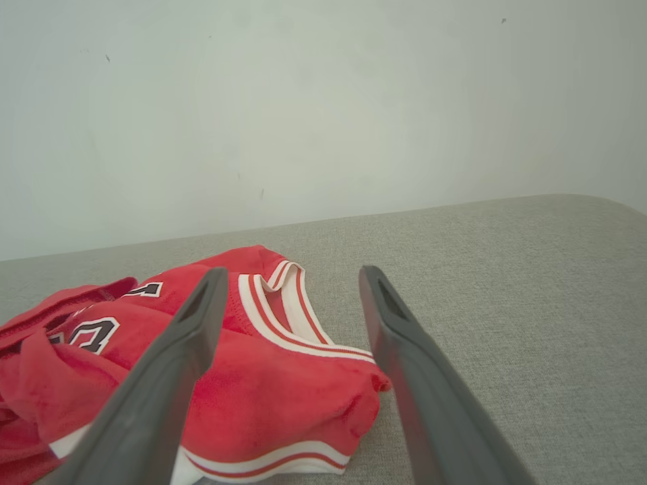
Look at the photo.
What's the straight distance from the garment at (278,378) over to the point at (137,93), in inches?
roughly 21.4 in
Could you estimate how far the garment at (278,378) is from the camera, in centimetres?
roughly 16.2 cm
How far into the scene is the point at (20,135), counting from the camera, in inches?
roughly 21.6 in
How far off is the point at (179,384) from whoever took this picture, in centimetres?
roughly 7.0 cm
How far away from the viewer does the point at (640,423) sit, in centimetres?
roughly 16.2 cm
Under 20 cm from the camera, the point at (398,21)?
no
